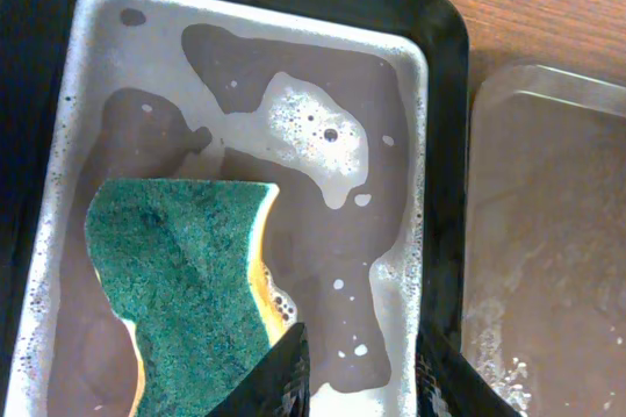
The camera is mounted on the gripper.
How far must the fingertips go to be at the green-and-yellow sponge at pixel (x=184, y=278)?
(A) 0.066 metres (B) 0.092 metres (C) 0.184 metres (D) 0.130 metres

(B) 0.092 metres

